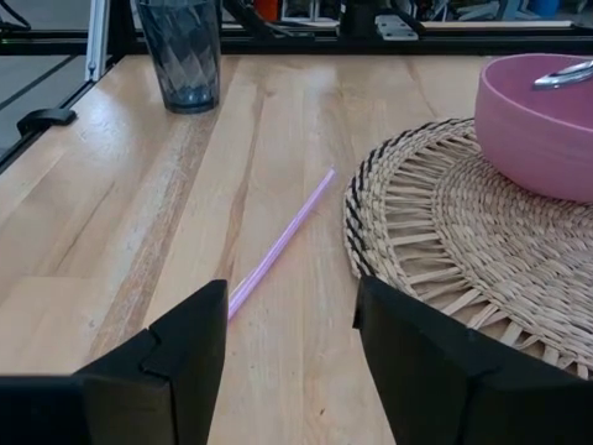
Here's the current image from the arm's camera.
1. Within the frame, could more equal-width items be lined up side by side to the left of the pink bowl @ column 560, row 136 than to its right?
yes
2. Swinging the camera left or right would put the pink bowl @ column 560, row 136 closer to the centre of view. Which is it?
right
